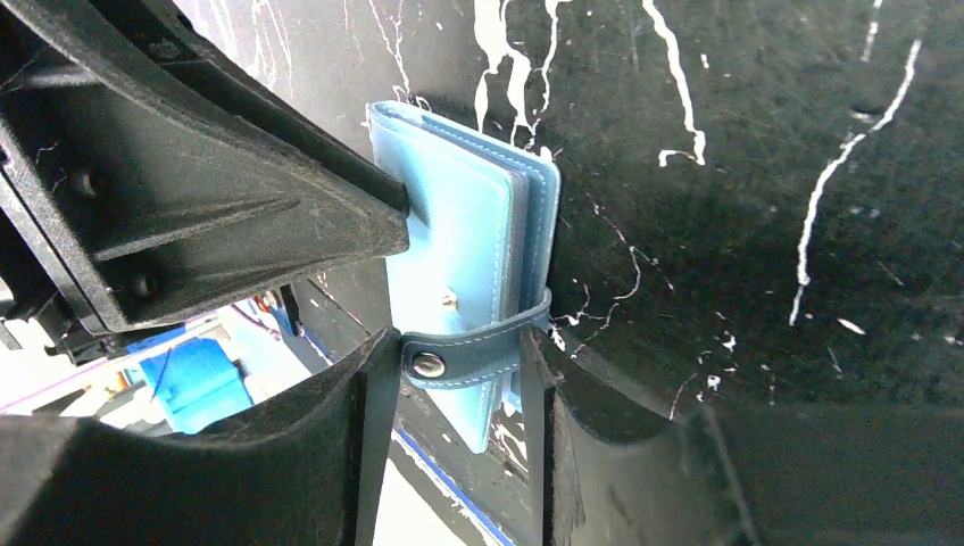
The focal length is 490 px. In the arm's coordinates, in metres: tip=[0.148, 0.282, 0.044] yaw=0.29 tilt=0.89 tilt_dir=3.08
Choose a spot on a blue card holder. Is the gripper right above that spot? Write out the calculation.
Blue card holder: pixel (470, 272)
Going straight down, the gripper lands at: (456, 336)
Error right in the image ≈ -0.007 m (measured in the arm's xy plane; from this camera angle, the point appears right of the landing spot)
Error up in the image ≈ 0.016 m
Image right, in the arm's axes = (cos(yaw), sin(yaw)) = (cos(0.29), sin(0.29)) = (0.958, 0.286)
Image up, in the arm's axes = (-sin(yaw), cos(yaw)) = (-0.286, 0.958)
Move = error right * image right + error up * image up = -0.007 * (0.958, 0.286) + 0.016 * (-0.286, 0.958) = (-0.011, 0.013) m
New position = tip + move = (0.148, 0.282) + (-0.011, 0.013) = (0.137, 0.295) m
Distance to move = sqrt((-0.011)^2 + 0.013^2) = 0.017 m
Lined up (within 0.02 m)? 0.017 < 0.02, so yes
